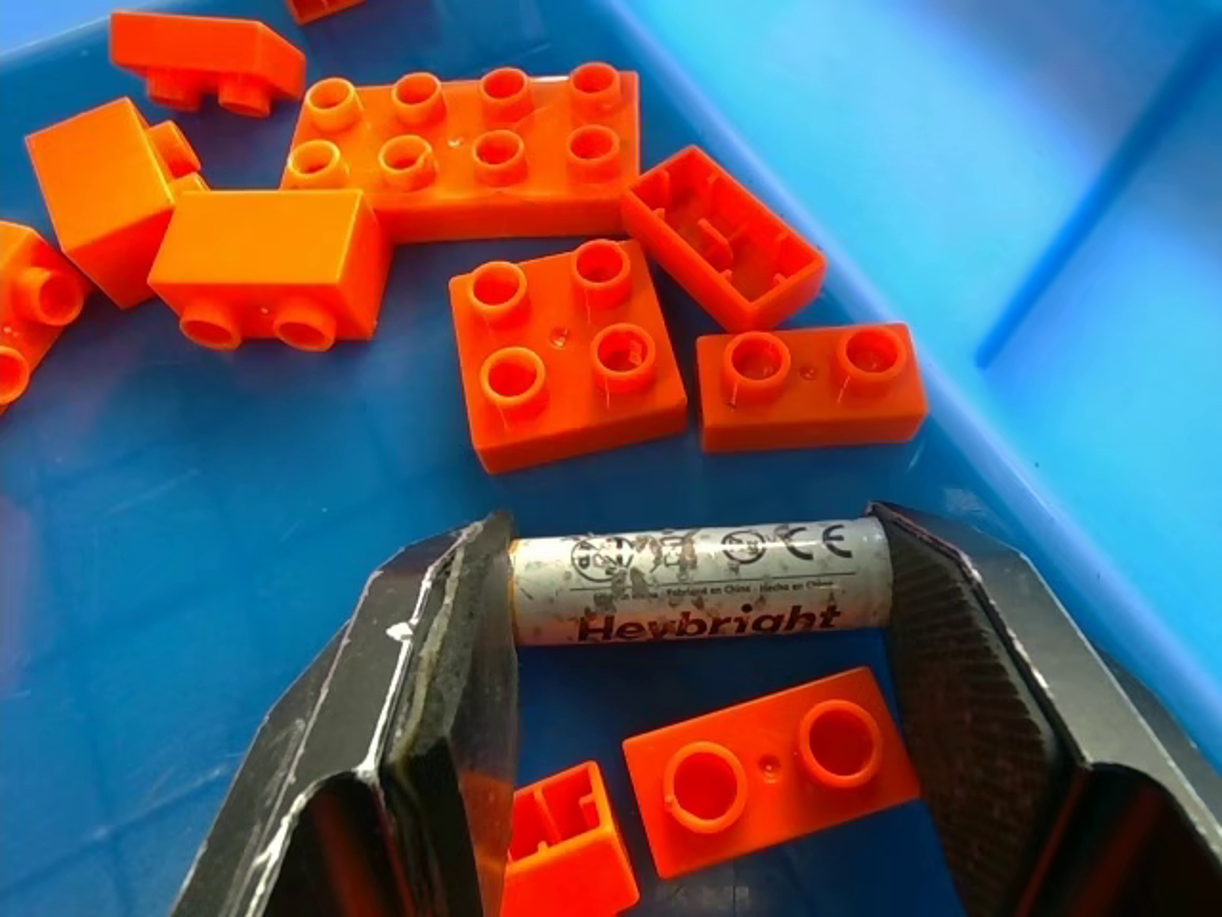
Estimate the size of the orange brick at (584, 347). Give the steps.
True size: about 3.0 cm
Endpoints: (462, 374), (665, 330)
Apparent size = sqrt((665 - 462)^2 + (374 - 330)^2) = 208 px
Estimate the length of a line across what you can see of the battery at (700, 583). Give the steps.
True size: about 1.3 cm
Endpoints: (697, 528), (704, 636)
Apparent size = sqrt((704 - 697)^2 + (636 - 528)^2) = 108 px
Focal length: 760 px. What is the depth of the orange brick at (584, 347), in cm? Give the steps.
Distance from the camera = focal length * true size / apparent size = 760 * 3.0 / 208 = 11.0 cm
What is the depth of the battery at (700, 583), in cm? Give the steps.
Distance from the camera = focal length * true size / apparent size = 760 * 1.3 / 108 = 9.1 cm
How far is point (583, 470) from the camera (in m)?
0.111
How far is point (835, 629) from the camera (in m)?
0.095
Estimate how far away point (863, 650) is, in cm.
9.8
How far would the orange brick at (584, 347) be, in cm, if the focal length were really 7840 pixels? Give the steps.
Distance from the camera = focal length * true size / apparent size = 7840 * 3.0 / 208 = 113.1 cm
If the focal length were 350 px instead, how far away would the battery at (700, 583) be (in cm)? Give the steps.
Distance from the camera = focal length * true size / apparent size = 350 * 1.3 / 108 = 4.2 cm
